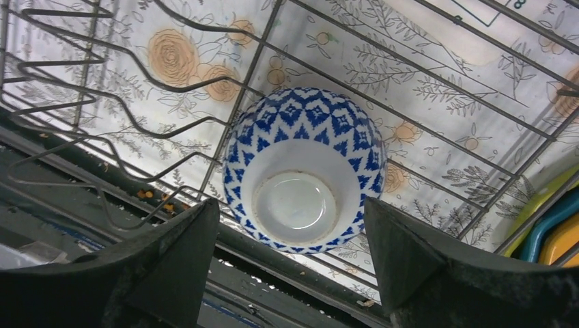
The range from the camera to the point at (x=159, y=154) is 25 cm.
Straight-line distance, the blue-and-white bowl at (x=303, y=170) to the point at (x=167, y=79): 14 cm.
By my estimate, the point at (x=436, y=208) is 24 cm from the camera.
From where the picture was taken, the blue-and-white bowl at (x=303, y=170) is about 16 cm away.
The depth of the teal plate at (x=534, y=240) is 20 cm.
The point at (x=485, y=275) is at a depth of 6 cm.
